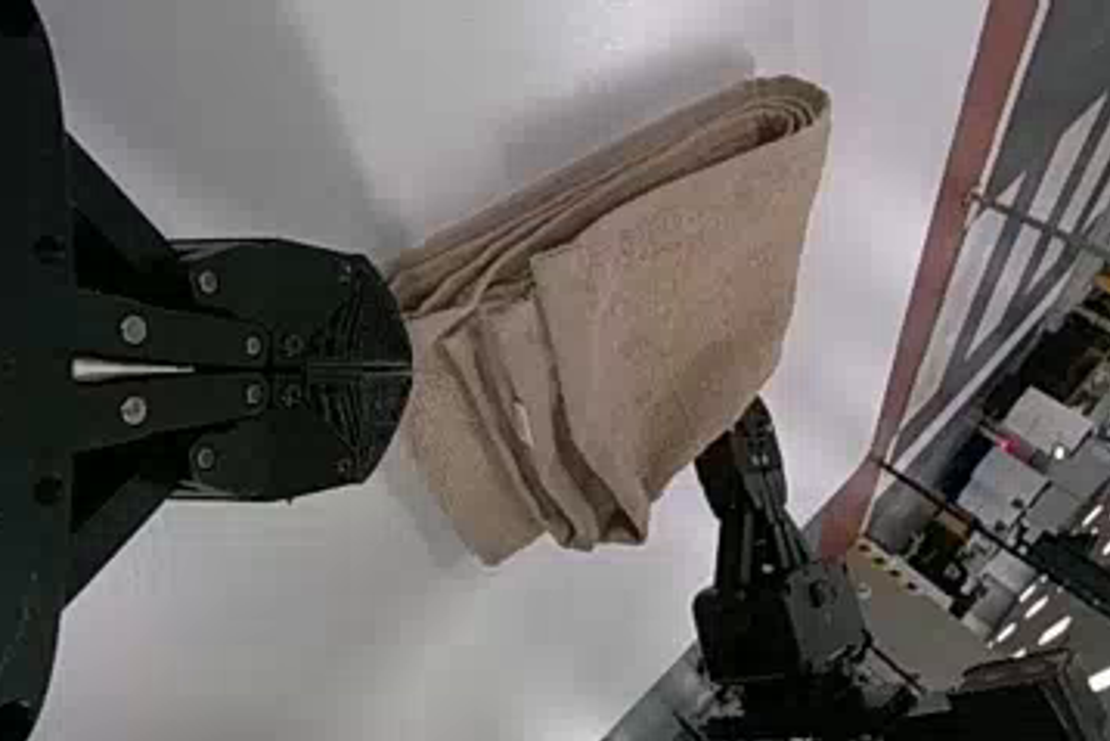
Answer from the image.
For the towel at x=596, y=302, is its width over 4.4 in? yes
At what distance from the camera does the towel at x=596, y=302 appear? 253 mm
